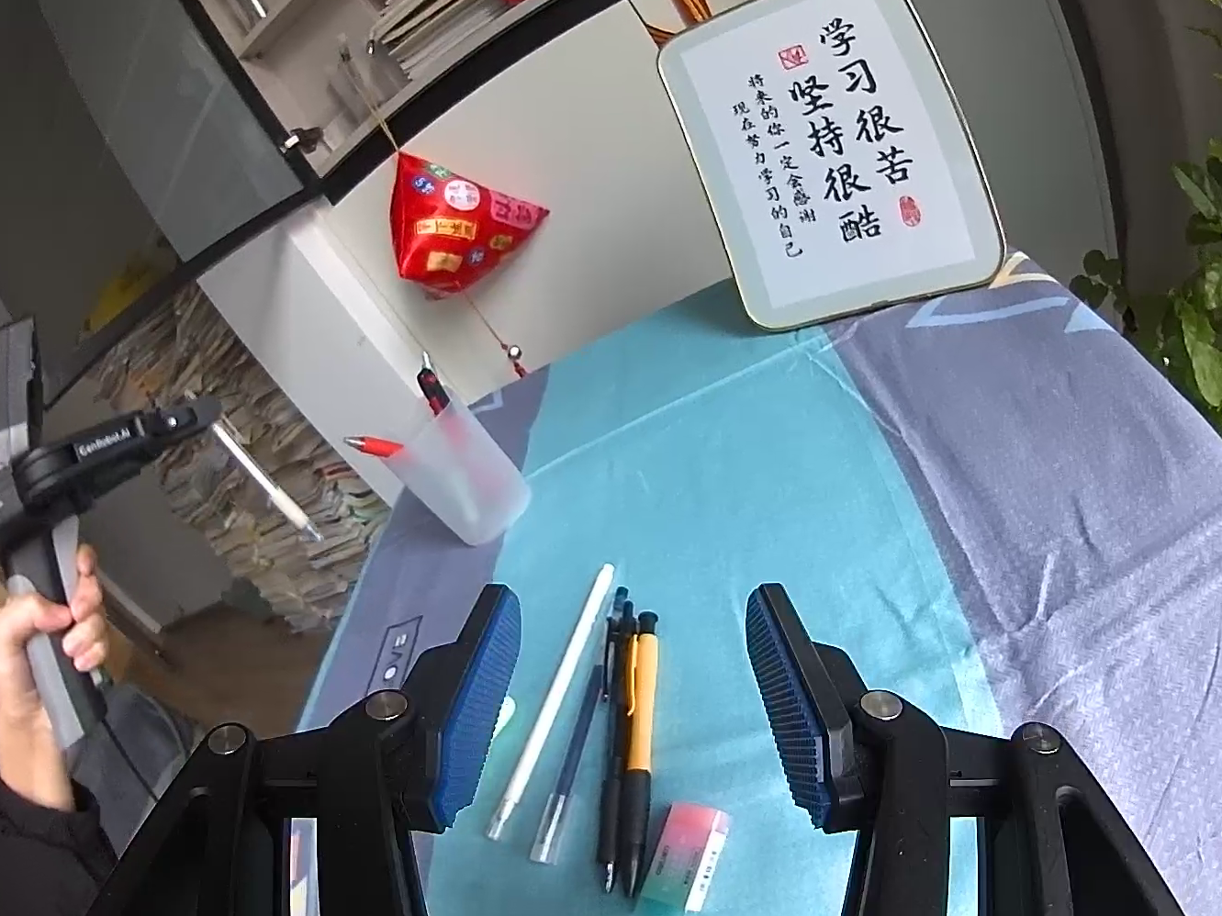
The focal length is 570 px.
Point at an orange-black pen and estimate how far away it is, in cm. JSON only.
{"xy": [640, 741], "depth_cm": 20.5}
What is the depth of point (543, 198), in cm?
66.3
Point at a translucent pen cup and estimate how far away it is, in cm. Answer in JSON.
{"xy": [465, 475], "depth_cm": 36.5}
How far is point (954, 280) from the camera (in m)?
0.309
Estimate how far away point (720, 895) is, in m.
0.146
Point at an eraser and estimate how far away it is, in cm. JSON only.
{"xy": [686, 855], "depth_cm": 15.6}
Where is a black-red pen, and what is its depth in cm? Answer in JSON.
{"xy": [431, 385], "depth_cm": 34.1}
